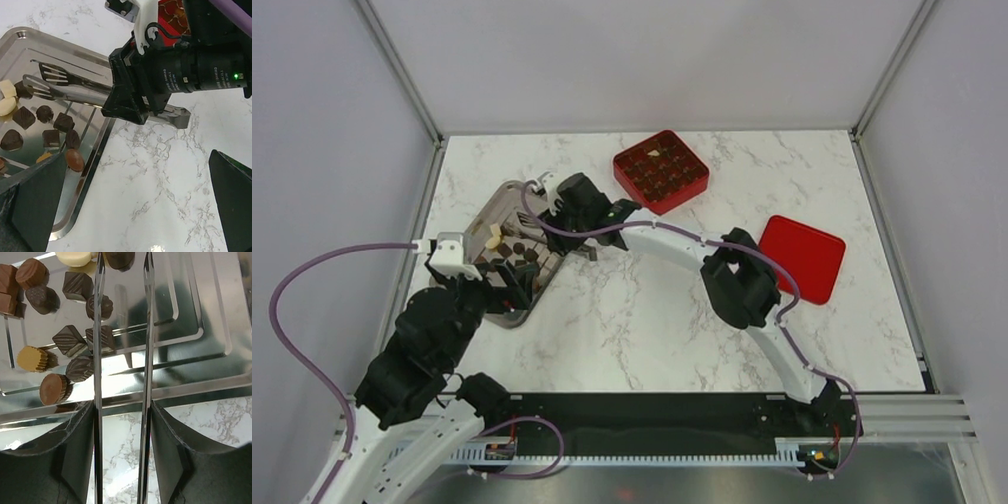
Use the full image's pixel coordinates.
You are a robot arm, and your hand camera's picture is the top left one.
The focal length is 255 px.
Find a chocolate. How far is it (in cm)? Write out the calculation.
Location: (25, 118)
Edge pixels: (17, 110), (31, 125)
Size in pixels = √((31 - 17)² + (125 - 110)²) = 21 px
Actual size ≈ 3.3 cm
Distance from the camera = focal length · actual size / size in pixels = 255 · 3.3 / 21 = 40.1 cm
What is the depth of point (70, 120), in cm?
43.1
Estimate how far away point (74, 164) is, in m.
0.392
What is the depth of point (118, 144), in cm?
44.5
